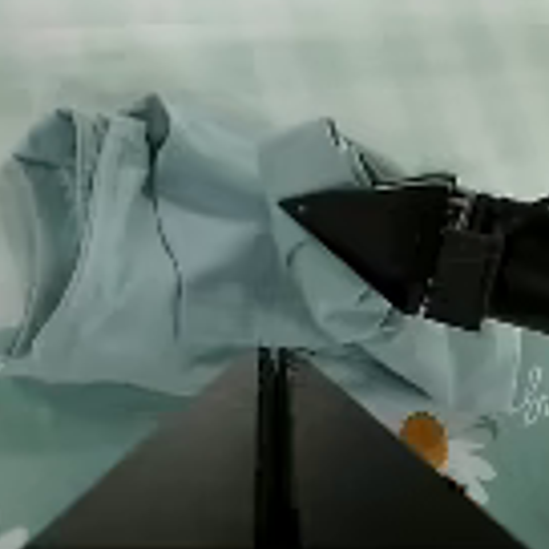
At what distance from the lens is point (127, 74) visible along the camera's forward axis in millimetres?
579

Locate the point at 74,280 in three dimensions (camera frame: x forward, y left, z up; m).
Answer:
(0.526, 0.108, -0.003)

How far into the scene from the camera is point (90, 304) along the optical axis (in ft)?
1.730

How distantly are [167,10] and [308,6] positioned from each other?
0.113m

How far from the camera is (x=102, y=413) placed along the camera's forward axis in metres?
0.515

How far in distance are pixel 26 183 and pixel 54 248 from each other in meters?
0.039

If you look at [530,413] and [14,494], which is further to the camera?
[530,413]

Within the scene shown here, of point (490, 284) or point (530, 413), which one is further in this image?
point (530, 413)

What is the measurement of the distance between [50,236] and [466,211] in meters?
0.226

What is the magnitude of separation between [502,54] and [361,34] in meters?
0.141

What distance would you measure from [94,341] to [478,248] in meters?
0.213

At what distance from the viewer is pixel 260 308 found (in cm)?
58.2

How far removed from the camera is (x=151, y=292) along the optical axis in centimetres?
54.8

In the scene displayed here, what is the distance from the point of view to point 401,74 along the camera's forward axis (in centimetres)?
69.8

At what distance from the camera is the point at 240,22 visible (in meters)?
0.634

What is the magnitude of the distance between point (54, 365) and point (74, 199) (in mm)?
93

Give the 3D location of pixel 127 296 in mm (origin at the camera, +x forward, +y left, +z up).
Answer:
(540, 81, -12)

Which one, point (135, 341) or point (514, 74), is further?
point (514, 74)

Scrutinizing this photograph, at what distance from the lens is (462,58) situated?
0.736 metres

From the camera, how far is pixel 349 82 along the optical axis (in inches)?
26.35

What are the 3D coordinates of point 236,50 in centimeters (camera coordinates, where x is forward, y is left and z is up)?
(62.6, 2.5, 14.6)
